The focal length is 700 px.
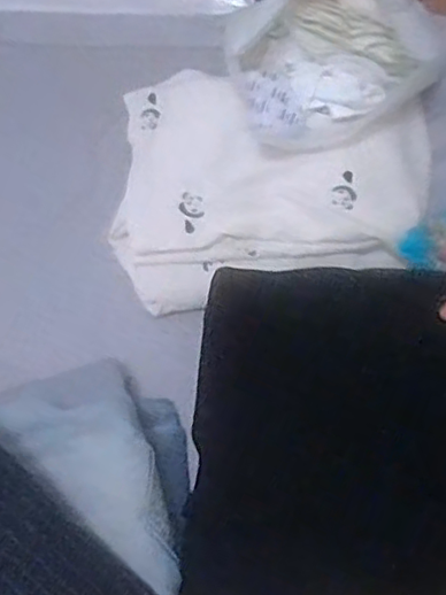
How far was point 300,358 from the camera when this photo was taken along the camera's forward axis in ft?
2.21

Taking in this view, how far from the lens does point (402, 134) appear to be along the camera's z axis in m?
0.80

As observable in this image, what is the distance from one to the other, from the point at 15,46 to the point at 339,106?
1.348ft

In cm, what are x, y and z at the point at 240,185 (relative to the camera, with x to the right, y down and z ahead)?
(1.9, -11.7, 77.2)

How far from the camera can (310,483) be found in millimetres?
663

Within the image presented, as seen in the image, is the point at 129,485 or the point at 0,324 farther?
the point at 0,324

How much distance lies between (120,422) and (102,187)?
1.083ft

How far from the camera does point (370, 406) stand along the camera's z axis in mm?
668

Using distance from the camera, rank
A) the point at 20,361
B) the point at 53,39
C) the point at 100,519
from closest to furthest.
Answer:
the point at 100,519
the point at 20,361
the point at 53,39

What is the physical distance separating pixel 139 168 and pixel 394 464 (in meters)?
0.42

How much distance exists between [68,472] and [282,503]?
8.24 inches

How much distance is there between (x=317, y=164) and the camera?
0.77 m

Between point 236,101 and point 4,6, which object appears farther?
point 4,6

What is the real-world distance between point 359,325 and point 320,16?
0.33 m

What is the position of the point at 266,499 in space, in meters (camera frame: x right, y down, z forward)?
(0.042, 0.196, 0.661)

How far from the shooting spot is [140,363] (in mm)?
763

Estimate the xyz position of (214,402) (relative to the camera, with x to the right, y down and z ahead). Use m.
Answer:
(-0.008, 0.103, 0.668)

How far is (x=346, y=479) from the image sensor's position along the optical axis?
0.66m

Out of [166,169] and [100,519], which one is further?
[166,169]

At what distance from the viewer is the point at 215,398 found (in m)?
0.67

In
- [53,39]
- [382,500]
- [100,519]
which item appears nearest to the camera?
[100,519]

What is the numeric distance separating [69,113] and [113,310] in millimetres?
256

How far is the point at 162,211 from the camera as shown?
0.77 metres
